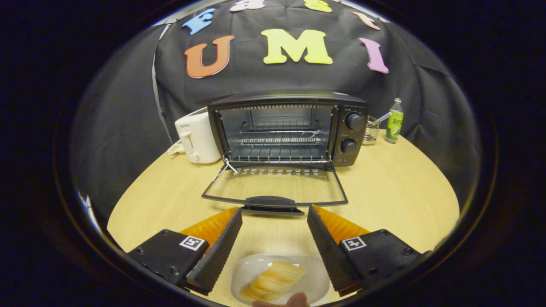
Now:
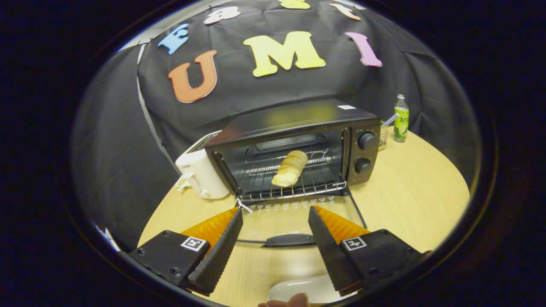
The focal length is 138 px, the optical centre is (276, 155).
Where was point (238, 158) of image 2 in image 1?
[234, 129]
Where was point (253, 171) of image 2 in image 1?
[245, 141]
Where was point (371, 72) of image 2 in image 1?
[376, 77]
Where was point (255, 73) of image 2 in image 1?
[265, 60]
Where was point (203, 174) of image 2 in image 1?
[198, 135]
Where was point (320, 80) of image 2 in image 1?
[324, 76]
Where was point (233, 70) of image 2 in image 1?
[245, 55]
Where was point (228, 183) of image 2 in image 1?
[221, 146]
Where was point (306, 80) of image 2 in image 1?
[311, 74]
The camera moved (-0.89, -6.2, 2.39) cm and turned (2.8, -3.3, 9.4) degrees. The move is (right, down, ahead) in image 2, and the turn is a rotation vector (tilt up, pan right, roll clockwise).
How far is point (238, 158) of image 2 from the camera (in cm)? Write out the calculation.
Match in image 1: (234, 129)
Lens distortion: too large to triangulate
Depth by eye ~ 31.9 cm
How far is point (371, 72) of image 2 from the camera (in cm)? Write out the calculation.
Match in image 1: (376, 77)
Lens distortion: too large to triangulate
Depth by eye ~ 44.3 cm
